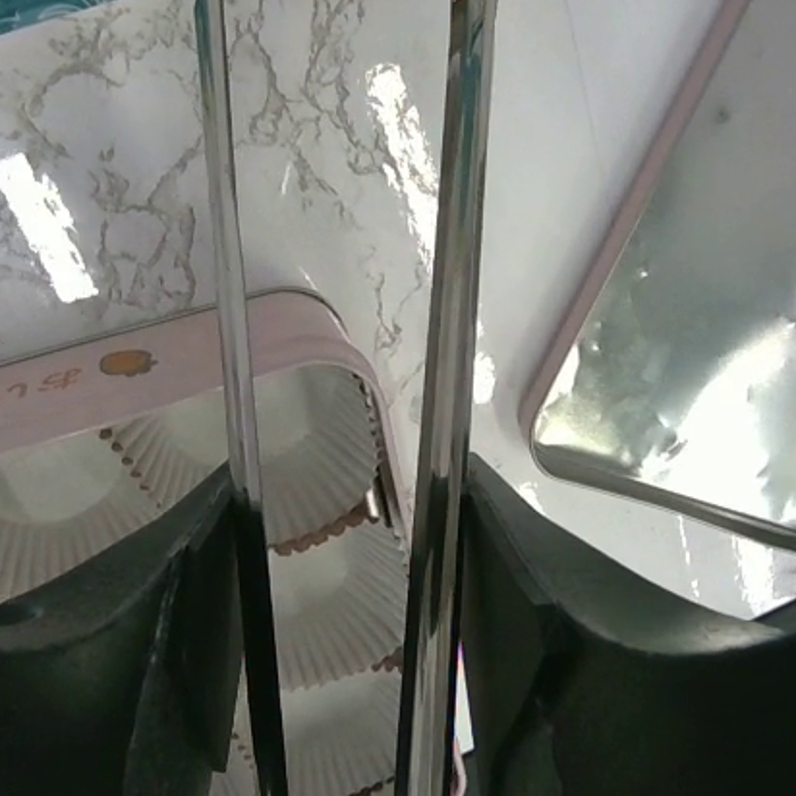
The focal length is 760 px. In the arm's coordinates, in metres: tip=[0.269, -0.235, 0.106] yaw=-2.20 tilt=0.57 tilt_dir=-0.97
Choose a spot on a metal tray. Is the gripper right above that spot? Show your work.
Metal tray: pixel (754, 373)
Going straight down, the gripper lands at: (289, 334)
Gap right in the picture ≈ 0.175 m
Gap up in the picture ≈ -0.027 m
Picture right, in the arm's axes = (cos(yaw), sin(yaw)) = (cos(-2.20), sin(-2.20)) = (-0.589, -0.808)
Picture up, in the arm's axes = (-sin(yaw), cos(yaw)) = (0.808, -0.589)
Move = gap right × picture right + gap up × picture up = 0.175 × (-0.589, -0.808) + (-0.027) × (0.808, -0.589) = (-0.125, -0.125) m
Target = tip + move = (0.269, -0.235) + (-0.125, -0.125) = (0.144, -0.360) m
Length of the move = √((-0.125)² + (-0.125)²) = 0.177 m
Lined up (within 0.02 m)? 0.177 ≥ 0.02, so no
